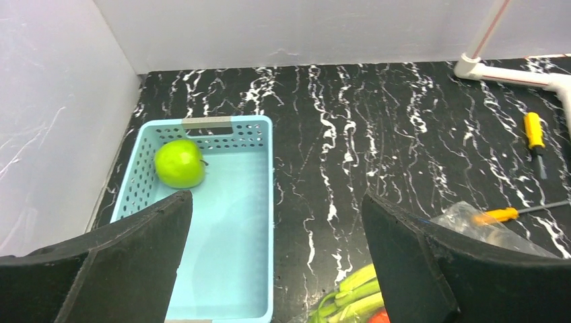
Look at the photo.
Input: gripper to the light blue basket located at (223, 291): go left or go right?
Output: Easy: left.
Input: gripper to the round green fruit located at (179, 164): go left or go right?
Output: Easy: left.
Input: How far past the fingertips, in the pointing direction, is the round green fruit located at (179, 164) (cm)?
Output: It's 19.8 centimeters.
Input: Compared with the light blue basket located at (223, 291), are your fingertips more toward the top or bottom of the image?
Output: The fingertips are closer to the top edge than the light blue basket located at (223, 291).
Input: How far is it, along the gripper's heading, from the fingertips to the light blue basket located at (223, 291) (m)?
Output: That'd be 0.039 meters.
